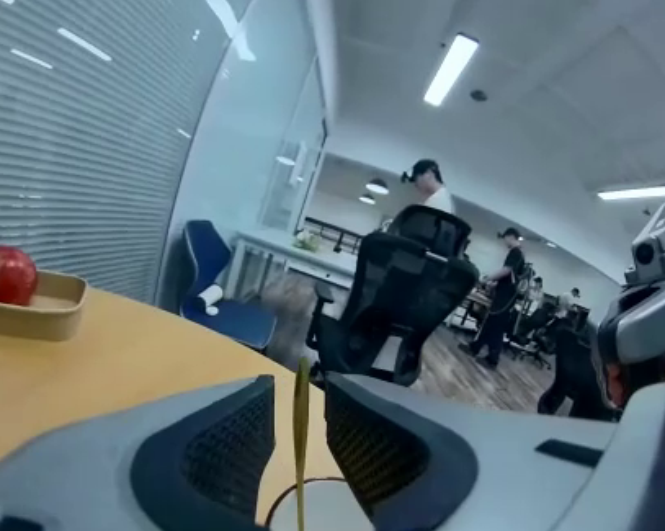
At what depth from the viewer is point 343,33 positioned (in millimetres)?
2234

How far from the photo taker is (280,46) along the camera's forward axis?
1.121 m

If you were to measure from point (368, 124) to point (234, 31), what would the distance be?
3.401 metres

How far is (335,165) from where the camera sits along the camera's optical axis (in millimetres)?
4212

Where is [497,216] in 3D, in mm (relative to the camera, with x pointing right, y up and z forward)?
(2904, 816, 3985)

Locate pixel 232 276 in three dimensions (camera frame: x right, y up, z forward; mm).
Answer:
(-672, -83, 1580)

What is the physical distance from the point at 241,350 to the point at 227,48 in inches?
43.88

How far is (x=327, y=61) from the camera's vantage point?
2.030m

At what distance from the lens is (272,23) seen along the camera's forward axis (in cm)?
92.6

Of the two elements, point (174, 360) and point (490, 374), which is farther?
point (490, 374)

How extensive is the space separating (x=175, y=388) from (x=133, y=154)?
70.5 cm

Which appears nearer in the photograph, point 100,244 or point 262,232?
point 100,244

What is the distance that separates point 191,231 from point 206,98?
54.7cm

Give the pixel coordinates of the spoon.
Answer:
(299, 474)

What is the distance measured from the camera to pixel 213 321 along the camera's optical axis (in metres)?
0.972

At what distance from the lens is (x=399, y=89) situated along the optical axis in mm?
3291

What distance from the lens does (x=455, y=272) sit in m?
0.905
